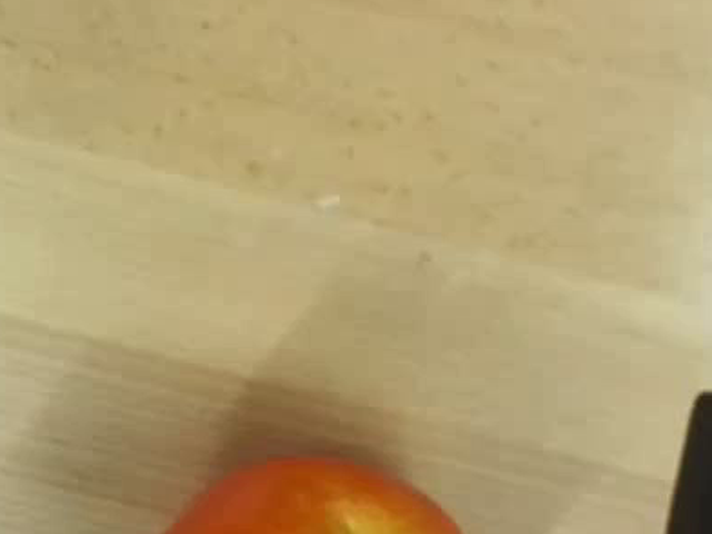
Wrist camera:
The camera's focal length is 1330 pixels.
(1) The spot at pixel (667, 44) is how far from the spot at pixel (137, 211)? Report lengths in m.
Solution: The vector from the spot at pixel (137, 211) to the spot at pixel (667, 44) has a length of 0.111 m.
(2) Work out how far the spot at pixel (380, 251) is from the spot at pixel (160, 71). Report lengths in m.
Solution: The actual distance between the spot at pixel (380, 251) and the spot at pixel (160, 71) is close to 0.062 m.
(3) distance from camera to the spot at pixel (333, 331)? Report lengths in m.
Solution: The range from the camera to the spot at pixel (333, 331) is 0.306 m.
(4) So how far away from us is the spot at pixel (336, 242) in this picture? Report lengths in m.
Solution: The depth of the spot at pixel (336, 242) is 0.297 m.
(5) Is the spot at pixel (160, 71) less than 0.1 m away from where the picture was taken? Return a boolean.
Solution: false
(6) Let me check the distance from the spot at pixel (551, 186) to the spot at pixel (336, 242). Report lengths in m.
Solution: The estimated distance from the spot at pixel (336, 242) to the spot at pixel (551, 186) is 0.045 m.
(7) Tell me the distance from the camera to the spot at pixel (137, 211). Report lengths in m.
Solution: The camera is separated from the spot at pixel (137, 211) by 0.292 m.
